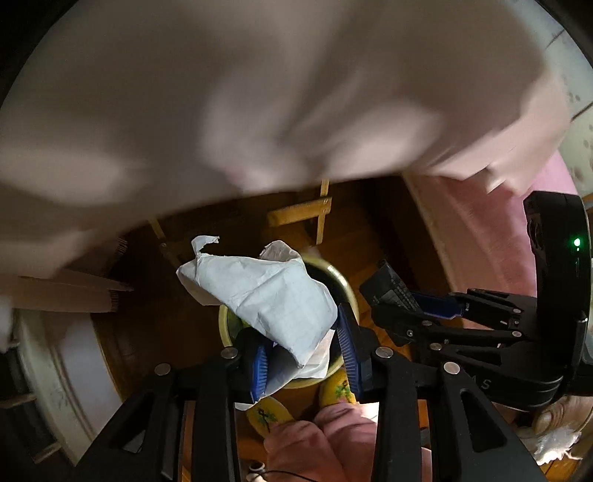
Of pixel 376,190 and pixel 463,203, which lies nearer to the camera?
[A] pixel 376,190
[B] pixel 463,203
B

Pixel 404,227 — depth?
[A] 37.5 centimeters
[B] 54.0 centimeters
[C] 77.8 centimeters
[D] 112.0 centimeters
B

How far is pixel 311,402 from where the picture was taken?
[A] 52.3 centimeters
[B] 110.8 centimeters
A

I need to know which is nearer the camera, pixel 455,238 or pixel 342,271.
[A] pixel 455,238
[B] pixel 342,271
A

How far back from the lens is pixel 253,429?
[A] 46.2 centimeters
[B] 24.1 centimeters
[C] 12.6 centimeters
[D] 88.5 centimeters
A

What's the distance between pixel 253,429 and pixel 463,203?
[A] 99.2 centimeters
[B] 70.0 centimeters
B

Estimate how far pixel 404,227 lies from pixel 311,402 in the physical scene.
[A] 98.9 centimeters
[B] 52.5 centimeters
B

